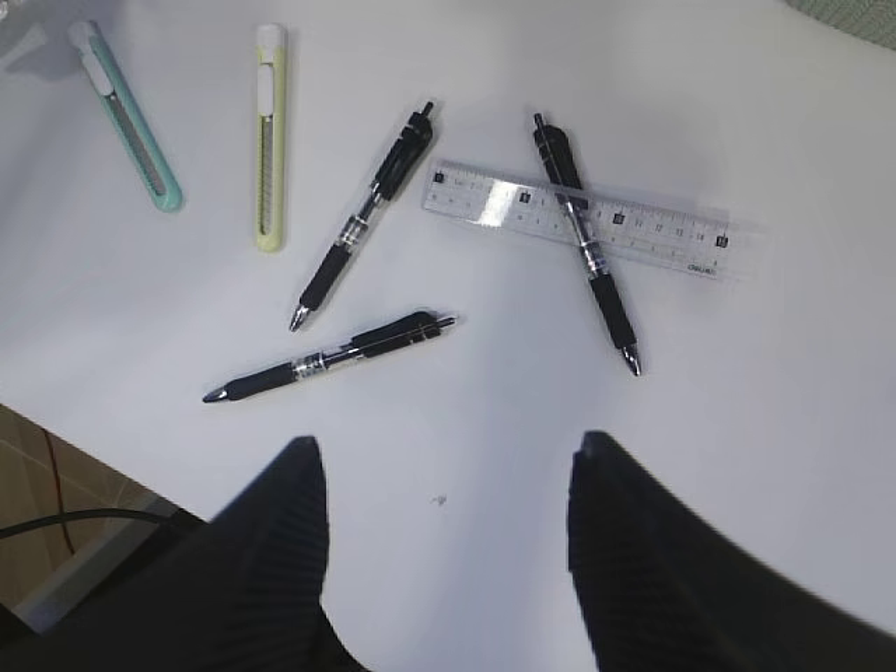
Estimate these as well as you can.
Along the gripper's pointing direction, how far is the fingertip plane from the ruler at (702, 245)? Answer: roughly 23 centimetres
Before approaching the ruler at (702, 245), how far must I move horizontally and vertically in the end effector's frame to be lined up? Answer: 14 centimetres to the right and 4 centimetres down
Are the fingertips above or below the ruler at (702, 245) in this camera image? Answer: below
